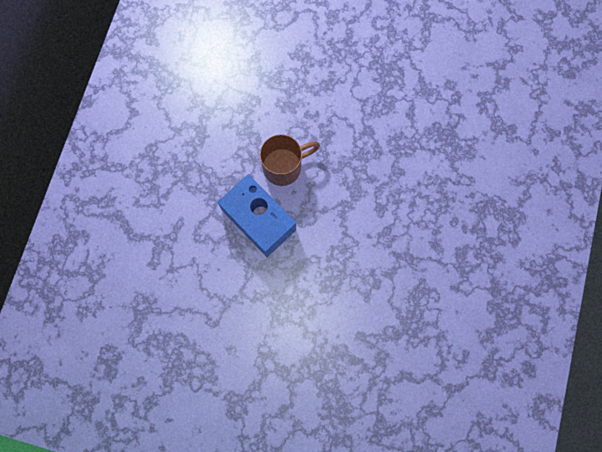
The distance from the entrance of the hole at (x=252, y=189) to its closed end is 0.6 inches.
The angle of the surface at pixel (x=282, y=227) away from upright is 89°.
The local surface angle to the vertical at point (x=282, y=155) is 90°.
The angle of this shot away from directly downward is 12°.
